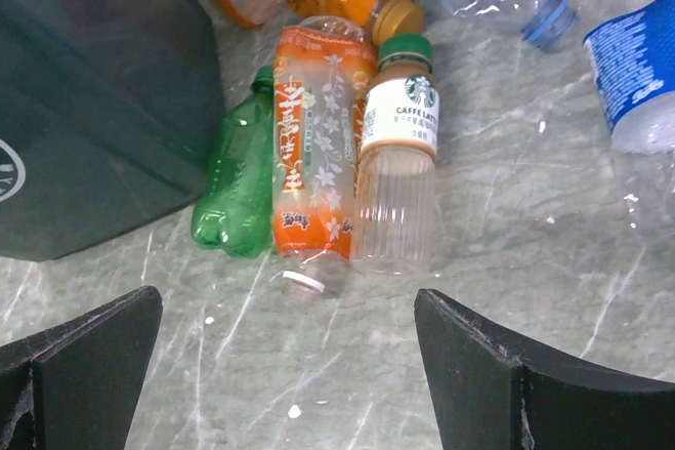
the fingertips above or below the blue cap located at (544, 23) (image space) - below
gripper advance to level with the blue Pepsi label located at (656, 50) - 15.3 cm
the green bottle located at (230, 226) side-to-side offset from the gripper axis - 4.9 cm to the left
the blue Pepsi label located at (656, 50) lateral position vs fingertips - 19.7 cm to the right
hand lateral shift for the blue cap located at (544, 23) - 16.6 cm to the right
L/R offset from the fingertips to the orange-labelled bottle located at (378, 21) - 6.2 cm to the right
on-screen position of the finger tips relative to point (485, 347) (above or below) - above
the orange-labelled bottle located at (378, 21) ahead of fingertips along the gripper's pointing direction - 26.6 cm
